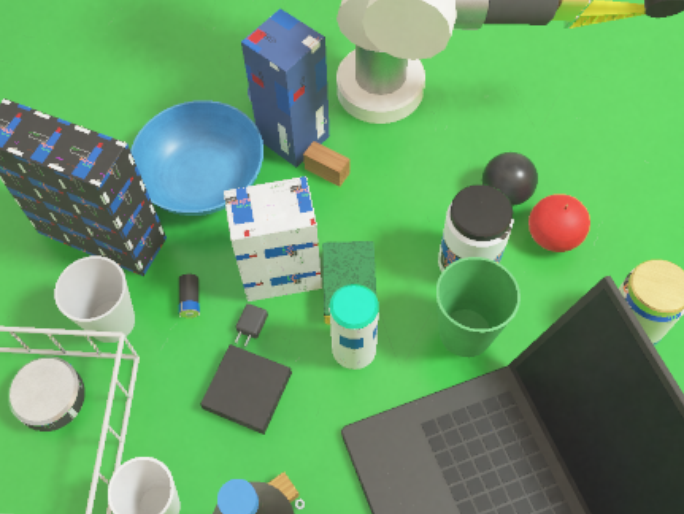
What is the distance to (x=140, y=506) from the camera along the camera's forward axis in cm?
91.0

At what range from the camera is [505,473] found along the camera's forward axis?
916 mm

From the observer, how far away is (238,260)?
3.048 ft

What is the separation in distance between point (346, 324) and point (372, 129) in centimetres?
37.8

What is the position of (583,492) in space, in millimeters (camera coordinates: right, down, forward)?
(256, 251, 895)

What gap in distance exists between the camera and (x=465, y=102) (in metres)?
1.169

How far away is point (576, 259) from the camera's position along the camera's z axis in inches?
41.40

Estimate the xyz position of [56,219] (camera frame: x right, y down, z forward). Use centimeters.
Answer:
(-35.8, -4.7, 100.0)

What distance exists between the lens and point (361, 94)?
113.5cm

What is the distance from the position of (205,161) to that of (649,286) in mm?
589

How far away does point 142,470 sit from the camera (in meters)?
0.871

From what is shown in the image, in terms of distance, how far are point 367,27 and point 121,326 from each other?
45.2 centimetres

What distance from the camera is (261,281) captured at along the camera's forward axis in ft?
3.235
